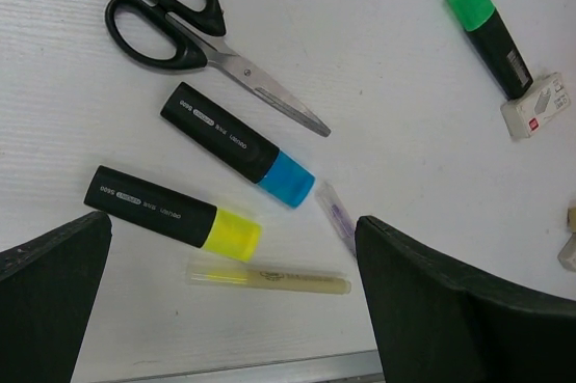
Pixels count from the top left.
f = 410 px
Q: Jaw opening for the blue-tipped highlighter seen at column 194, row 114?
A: 0.025 meters
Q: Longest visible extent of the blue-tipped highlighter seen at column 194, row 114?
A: 0.105 meters
